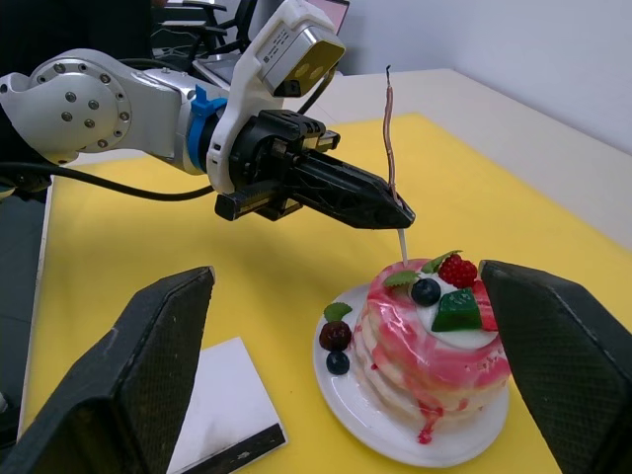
Depth estimate for the surface at 447,456, please. In metres, please.

Maybe 0.204 m.

Tell me if the surface at 442,300 is farther away than the surface at 622,353. Reply YES or NO.

YES

Find the difference in distance from the camera, the surface at 88,137 versus the cake near 435,331. In metres, please.

About 0.051 m.

